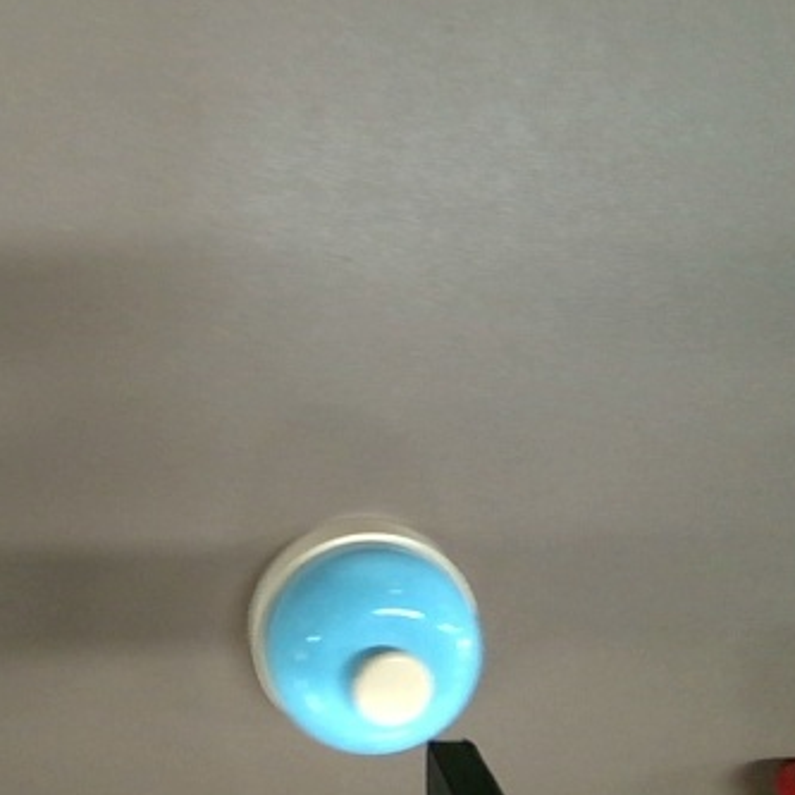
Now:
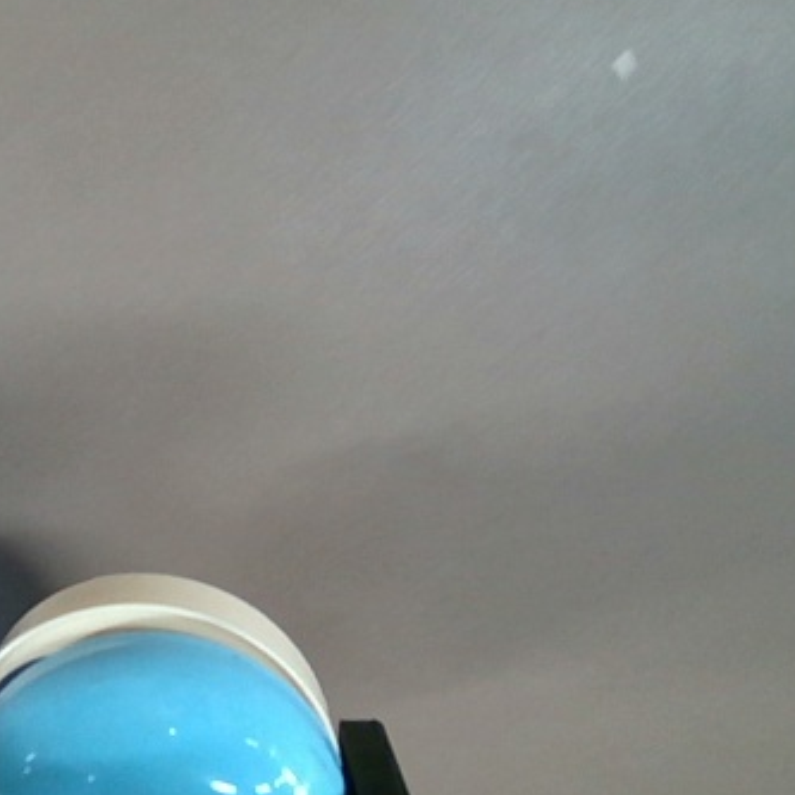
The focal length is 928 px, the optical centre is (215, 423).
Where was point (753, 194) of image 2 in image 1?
[19, 264]
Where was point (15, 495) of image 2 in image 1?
out of view
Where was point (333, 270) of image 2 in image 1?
out of view
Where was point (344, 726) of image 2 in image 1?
on the gripper
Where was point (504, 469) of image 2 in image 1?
out of view
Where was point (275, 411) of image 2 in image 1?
out of view
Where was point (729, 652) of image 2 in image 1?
out of view
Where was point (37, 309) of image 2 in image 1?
out of view
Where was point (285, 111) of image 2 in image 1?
out of view
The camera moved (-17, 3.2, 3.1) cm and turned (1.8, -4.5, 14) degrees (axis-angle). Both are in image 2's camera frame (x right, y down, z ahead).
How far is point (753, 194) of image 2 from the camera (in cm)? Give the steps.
Match in image 1: (19, 264)
Lens distortion: small
With the camera's turn undone = (19, 264) rotated by (-1.8, 4.5, -14) degrees = (66, 338)
Shift in x = 66 - 753 = -687 px
Pixels from centre = 66 - 215 = -149 px
Depth = (focal length · move right - pixels from centre · move ahead) / shift = (928 · (-17) - (-149) · 3.1) / (-687) = (-15776 - (-461.9)) / (-687) = -15314.1 / (-687) = 22.3 cm
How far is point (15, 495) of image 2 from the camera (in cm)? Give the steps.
Match in image 1: out of view, so can't triangulate
Estimated depth ≈ 23.3 cm
